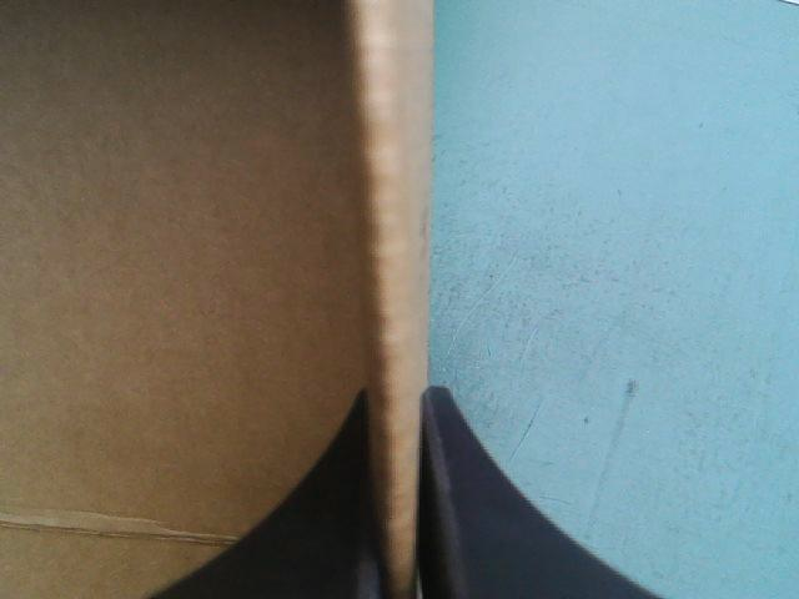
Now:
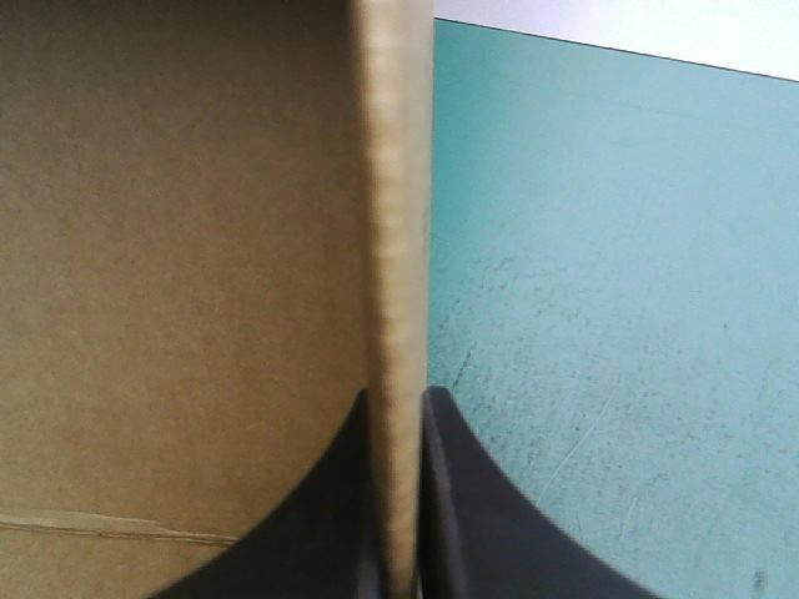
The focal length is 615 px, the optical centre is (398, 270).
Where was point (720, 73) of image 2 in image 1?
out of view
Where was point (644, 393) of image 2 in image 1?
[549, 246]
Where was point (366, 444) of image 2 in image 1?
on the gripper
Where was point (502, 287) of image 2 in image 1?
[432, 159]
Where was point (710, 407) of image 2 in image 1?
[602, 256]
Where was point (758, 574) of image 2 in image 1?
[630, 383]
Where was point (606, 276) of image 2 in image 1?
[522, 149]
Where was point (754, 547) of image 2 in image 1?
[629, 363]
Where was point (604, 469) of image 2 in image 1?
[512, 307]
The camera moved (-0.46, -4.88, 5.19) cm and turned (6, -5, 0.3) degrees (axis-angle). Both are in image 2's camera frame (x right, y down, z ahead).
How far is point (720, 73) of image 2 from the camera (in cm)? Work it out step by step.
Same point in image 1: out of view, so can't triangulate
Depth ≈ 48.8 cm
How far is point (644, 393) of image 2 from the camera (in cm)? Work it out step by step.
Same point in image 1: (549, 246)
Lens distortion: small
With the camera's turn undone = (549, 246) rotated by (-6, 5, -0.3) degrees = (608, 310)
Disparity in y = 310 - 393 = -83 px
Pixels from centre = 310 - 270 = 40 px
Depth = (focal length * move down - pixels from centre * move ahead) / disparity = (615 * (-4.88) - 40 * 5.19) / (-83) = (-3001.2 - 207.6) / (-83) = -3208.8 / (-83) = 38.7 cm
